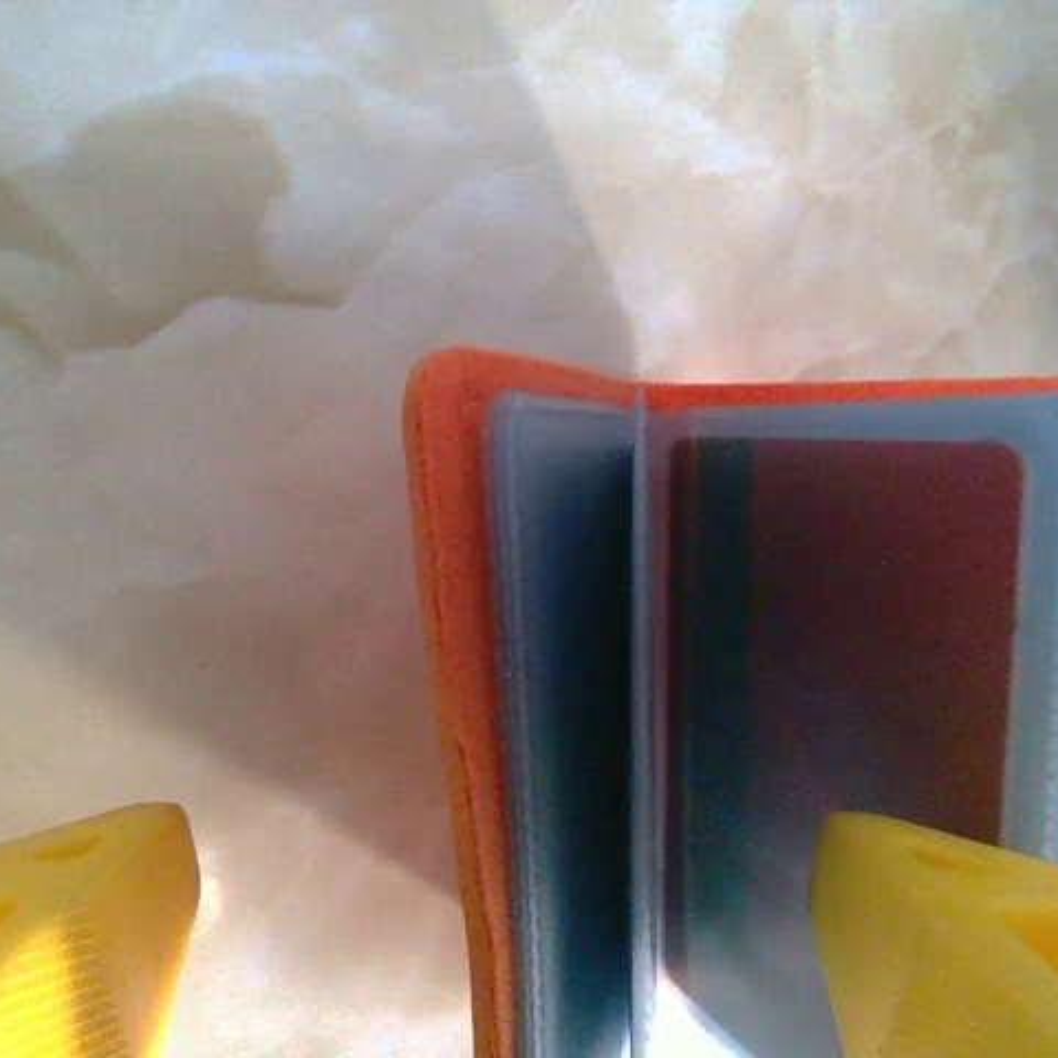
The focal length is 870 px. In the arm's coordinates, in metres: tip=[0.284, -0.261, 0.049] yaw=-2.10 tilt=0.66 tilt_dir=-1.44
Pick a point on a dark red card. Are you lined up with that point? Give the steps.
Dark red card: at (865, 662)
Where the gripper would land, going straight down: (504, 852)
Gap right in the image ~ 0.030 m
Gap up in the image ~ 0.021 m
Image right, in the arm's axes = (cos(yaw), sin(yaw)) = (cos(-2.10), sin(-2.10)) = (-0.505, -0.863)
Image up, in the arm's axes = (-sin(yaw), cos(yaw)) = (0.863, -0.505)
Move = gap right * image right + gap up * image up = 0.030 * (-0.505, -0.863) + 0.021 * (0.863, -0.505) = (0.003, -0.036) m
Goal = tip + move = (0.284, -0.261) + (0.003, -0.036) = (0.287, -0.297) m
Length of the move = sqrt(0.003**2 + (-0.036)**2) = 0.036 m
Lined up (within 0.02 m)? 0.036 >= 0.02, so no
